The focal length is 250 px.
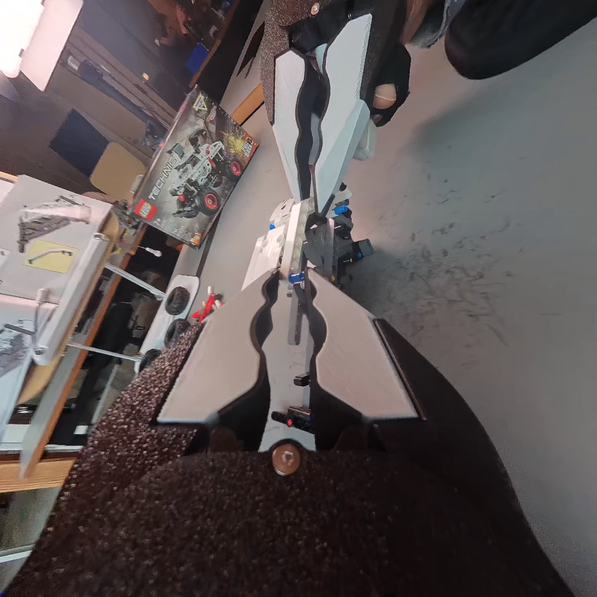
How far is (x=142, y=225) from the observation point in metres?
1.60

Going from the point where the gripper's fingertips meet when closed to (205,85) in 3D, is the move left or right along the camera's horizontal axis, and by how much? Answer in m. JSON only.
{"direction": "left", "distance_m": 0.944}

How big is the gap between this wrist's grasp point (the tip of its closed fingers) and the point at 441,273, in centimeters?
10.6

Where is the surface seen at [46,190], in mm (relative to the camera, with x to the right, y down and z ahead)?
(-414, -178, 412)

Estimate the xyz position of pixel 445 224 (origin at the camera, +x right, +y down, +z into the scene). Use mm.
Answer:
(112, -56, 191)

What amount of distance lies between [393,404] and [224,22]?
373.9cm

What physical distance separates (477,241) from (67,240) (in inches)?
21.50

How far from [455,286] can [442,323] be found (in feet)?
0.09

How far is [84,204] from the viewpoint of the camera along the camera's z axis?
430 millimetres

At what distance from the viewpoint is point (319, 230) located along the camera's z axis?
0.567 feet

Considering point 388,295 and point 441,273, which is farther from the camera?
point 388,295

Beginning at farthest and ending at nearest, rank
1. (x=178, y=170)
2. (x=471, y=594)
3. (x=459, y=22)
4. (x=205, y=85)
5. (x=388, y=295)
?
(x=205, y=85)
(x=178, y=170)
(x=459, y=22)
(x=388, y=295)
(x=471, y=594)

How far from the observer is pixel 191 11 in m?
2.39

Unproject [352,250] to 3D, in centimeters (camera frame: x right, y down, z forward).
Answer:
(4.7, -4.1, 21.5)

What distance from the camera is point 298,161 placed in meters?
0.17

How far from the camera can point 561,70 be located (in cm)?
17.5

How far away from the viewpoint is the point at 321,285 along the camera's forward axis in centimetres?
11.9

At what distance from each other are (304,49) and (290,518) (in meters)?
0.24

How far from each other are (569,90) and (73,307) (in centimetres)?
57.6

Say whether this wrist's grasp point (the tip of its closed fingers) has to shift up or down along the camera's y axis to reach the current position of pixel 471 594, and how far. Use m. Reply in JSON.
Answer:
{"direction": "down", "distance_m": 0.058}

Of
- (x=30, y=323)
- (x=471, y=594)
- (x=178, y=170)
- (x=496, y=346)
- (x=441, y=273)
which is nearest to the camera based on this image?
(x=471, y=594)

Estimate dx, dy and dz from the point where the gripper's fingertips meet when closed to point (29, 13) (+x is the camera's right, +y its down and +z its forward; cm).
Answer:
(-49.4, -50.8, 30.7)

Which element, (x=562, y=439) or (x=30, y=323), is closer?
(x=562, y=439)

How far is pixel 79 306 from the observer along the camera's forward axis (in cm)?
38.6

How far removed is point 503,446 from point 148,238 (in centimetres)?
207.0

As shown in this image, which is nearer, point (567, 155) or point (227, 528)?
point (227, 528)

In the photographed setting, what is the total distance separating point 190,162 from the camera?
0.48 meters
